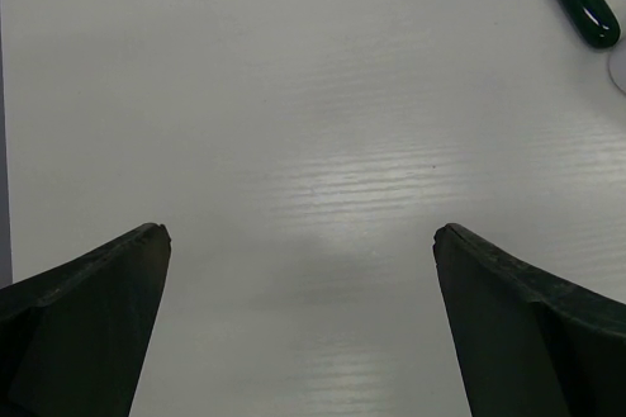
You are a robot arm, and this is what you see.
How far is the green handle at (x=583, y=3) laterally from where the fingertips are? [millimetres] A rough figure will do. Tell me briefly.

125mm right, more or less.

